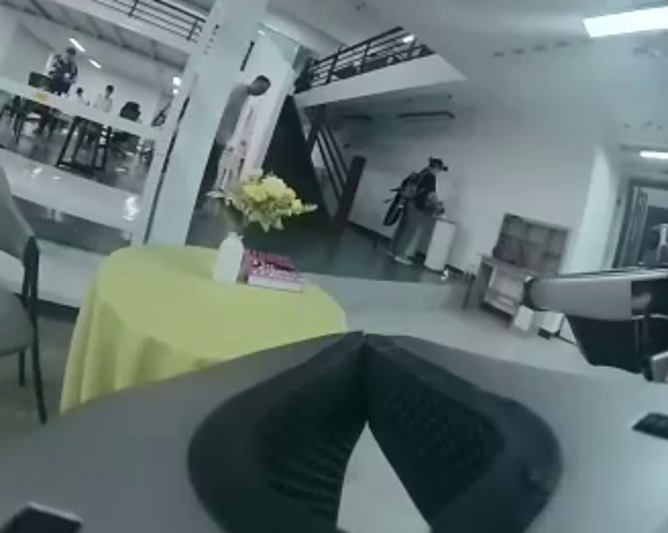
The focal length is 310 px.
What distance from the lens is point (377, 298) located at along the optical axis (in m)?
3.087

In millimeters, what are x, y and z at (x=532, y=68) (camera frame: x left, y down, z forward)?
(-2106, -1992, 2354)

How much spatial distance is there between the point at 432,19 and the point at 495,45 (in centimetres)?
77.8

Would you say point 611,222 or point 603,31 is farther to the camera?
point 611,222

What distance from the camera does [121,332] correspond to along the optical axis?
53.2cm

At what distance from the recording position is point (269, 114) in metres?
3.658

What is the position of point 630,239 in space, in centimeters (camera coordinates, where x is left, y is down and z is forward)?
(-553.7, -13.0, 435.1)

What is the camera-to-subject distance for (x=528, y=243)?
3381 millimetres

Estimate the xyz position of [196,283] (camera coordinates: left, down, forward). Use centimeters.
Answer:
(33.7, 5.3, 75.9)

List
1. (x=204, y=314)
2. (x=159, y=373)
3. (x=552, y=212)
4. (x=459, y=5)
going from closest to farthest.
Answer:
(x=159, y=373) → (x=204, y=314) → (x=459, y=5) → (x=552, y=212)

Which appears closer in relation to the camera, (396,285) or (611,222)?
(396,285)

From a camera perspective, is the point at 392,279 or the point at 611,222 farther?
the point at 611,222

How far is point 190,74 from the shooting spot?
3.758 ft

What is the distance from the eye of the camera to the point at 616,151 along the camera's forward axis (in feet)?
10.266

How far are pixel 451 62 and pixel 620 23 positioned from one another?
5.813 ft

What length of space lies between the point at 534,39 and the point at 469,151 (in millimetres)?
2169

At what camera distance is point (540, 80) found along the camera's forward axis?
2515 millimetres

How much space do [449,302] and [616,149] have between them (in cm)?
331.8

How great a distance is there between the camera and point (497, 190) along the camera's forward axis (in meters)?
3.723

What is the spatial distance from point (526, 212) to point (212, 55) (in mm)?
3778

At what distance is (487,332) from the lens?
3.162m

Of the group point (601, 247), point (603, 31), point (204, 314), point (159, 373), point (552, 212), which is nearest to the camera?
point (159, 373)

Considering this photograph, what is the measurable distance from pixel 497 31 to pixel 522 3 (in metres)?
0.510
